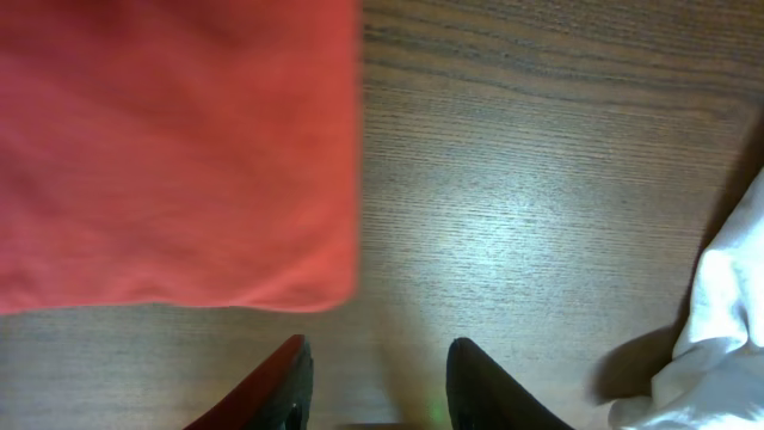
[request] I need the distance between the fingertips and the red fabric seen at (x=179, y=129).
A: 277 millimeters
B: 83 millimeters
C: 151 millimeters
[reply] C
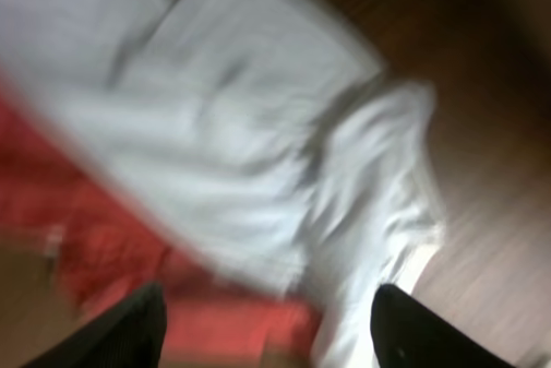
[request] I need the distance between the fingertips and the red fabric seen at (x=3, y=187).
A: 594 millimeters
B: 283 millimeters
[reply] B
